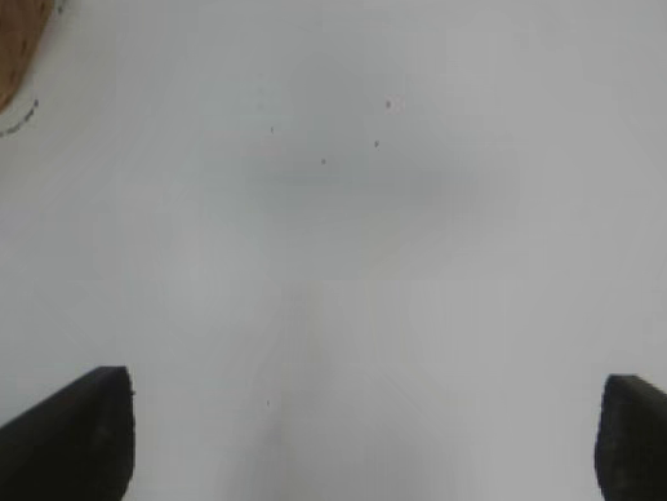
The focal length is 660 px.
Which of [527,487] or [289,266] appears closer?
[527,487]

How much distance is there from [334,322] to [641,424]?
27.2 centimetres

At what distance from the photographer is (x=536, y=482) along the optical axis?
0.321 m

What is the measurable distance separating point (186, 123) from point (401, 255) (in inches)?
6.78

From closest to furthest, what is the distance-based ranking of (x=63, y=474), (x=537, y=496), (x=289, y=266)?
(x=63, y=474) < (x=537, y=496) < (x=289, y=266)

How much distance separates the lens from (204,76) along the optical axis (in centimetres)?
46.0

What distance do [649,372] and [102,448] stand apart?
313mm

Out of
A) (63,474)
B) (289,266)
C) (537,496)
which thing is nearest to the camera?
(63,474)

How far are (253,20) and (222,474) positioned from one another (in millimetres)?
314

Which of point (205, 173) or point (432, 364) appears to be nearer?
point (432, 364)

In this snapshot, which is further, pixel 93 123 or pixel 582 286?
pixel 93 123

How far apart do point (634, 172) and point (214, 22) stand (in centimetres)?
30.6

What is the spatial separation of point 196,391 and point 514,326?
6.91 inches

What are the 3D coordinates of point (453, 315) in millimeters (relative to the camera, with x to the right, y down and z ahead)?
(67, 37, 367)

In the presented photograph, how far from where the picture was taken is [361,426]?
0.341m

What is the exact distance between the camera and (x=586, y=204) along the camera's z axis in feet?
1.289

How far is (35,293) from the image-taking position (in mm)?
392

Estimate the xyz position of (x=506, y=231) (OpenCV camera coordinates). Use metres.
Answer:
(0.103, -0.011, 0.389)

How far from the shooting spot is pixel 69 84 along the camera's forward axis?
463 mm

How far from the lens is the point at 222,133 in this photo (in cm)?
43.8

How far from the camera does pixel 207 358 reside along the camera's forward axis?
36.5 cm

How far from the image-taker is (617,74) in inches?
17.17

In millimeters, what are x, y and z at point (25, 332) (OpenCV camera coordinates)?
(-171, 46, 381)
